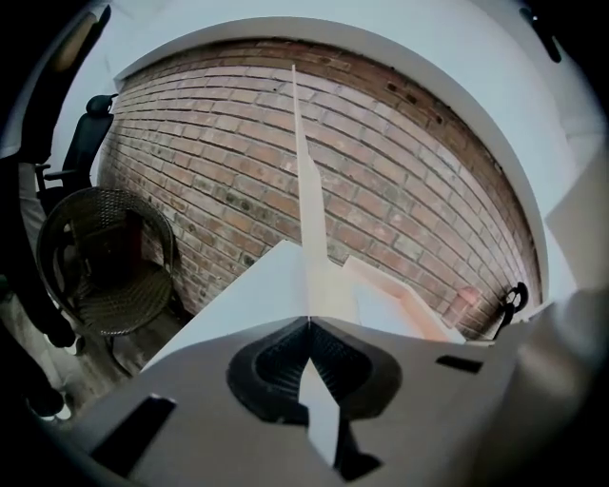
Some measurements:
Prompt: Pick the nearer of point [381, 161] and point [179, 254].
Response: Point [381, 161]

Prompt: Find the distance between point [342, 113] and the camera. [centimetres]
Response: Around 33.1 cm

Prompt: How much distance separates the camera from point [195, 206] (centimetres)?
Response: Around 44.7 cm

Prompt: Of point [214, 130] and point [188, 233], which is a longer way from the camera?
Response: Point [188, 233]

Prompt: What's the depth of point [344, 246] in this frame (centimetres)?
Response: Around 43.4 cm

